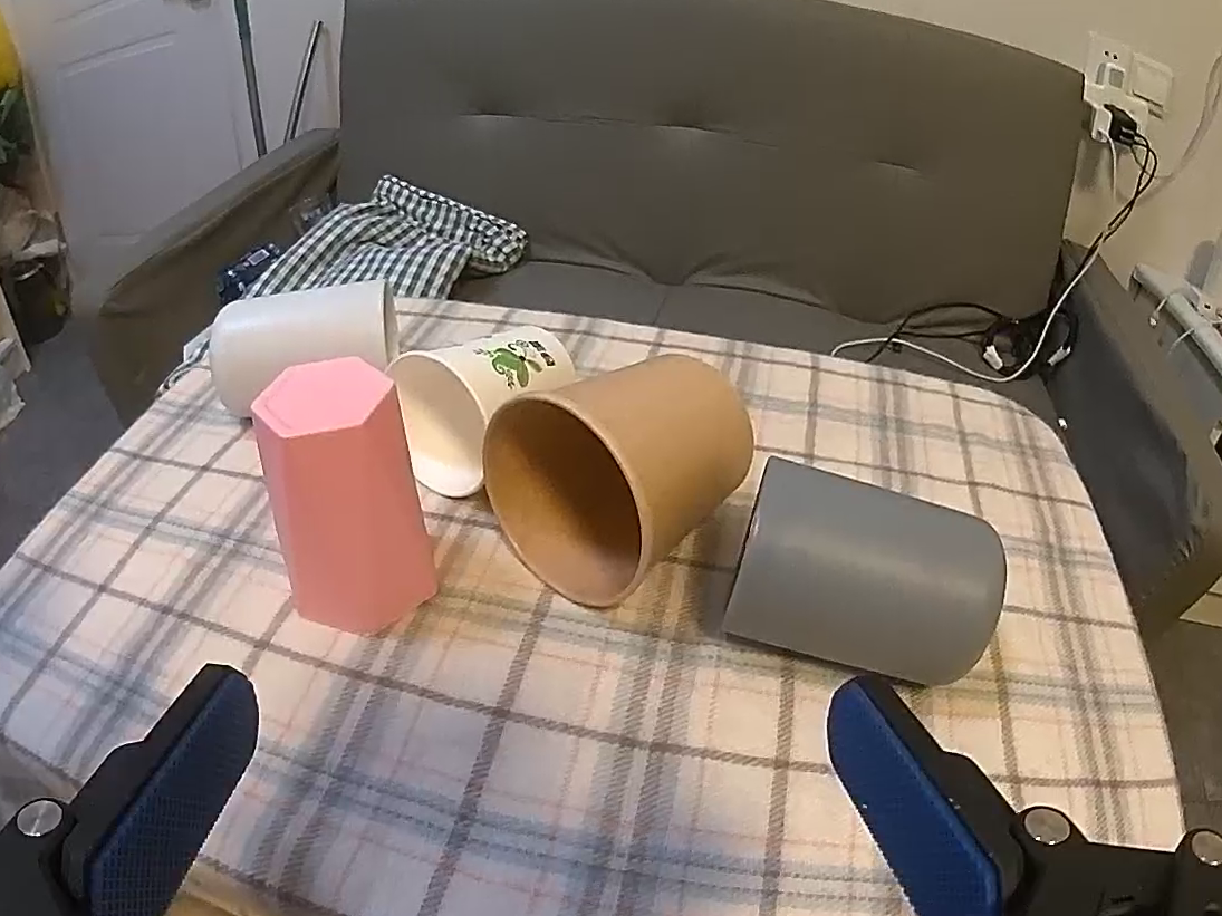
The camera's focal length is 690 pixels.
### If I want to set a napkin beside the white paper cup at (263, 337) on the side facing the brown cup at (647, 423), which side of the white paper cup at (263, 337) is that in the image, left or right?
right

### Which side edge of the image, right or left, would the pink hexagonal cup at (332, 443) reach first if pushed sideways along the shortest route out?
left

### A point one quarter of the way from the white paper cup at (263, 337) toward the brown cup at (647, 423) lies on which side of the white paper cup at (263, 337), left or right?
right

